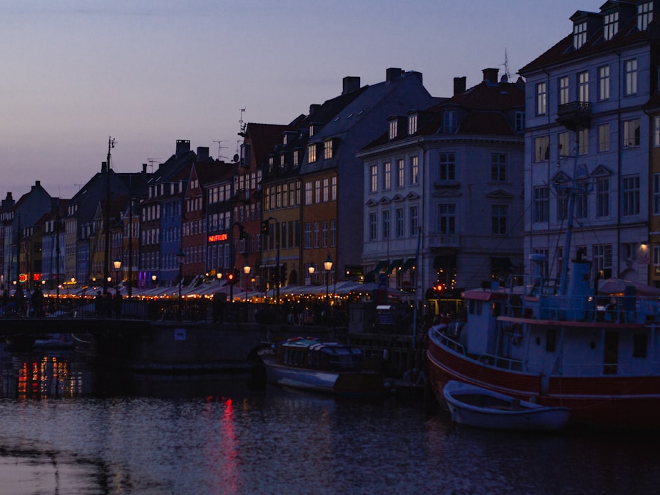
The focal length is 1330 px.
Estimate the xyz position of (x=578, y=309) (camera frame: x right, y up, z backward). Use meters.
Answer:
(8.86, -2.20, -47.38)

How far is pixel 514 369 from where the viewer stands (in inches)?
1984

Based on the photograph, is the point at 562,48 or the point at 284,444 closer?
the point at 284,444

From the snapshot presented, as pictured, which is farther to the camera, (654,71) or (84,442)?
(654,71)

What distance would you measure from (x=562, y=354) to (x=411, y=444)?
23.3ft

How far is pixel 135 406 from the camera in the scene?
56972 millimetres

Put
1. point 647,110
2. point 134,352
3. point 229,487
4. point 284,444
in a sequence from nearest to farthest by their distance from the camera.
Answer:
point 229,487
point 284,444
point 647,110
point 134,352

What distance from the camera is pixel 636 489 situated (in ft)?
120

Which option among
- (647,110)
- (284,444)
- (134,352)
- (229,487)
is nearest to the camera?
(229,487)

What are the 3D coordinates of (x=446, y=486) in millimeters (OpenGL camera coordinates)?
(3232, -6638, -36882)

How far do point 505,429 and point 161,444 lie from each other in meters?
12.2

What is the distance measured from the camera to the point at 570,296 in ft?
157

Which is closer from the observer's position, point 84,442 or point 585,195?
point 84,442

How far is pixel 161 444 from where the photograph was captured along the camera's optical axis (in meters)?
44.5

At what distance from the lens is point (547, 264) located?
2798 inches

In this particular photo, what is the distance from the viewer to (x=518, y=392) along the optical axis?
159 ft

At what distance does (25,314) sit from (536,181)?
3031cm

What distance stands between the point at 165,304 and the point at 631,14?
104 ft

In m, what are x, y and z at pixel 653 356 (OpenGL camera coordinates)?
(11.22, -3.77, -46.16)

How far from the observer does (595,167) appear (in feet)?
223

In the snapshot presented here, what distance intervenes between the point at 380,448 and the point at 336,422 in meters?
7.28

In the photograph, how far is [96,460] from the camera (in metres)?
40.9

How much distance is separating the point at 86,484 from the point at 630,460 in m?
16.7
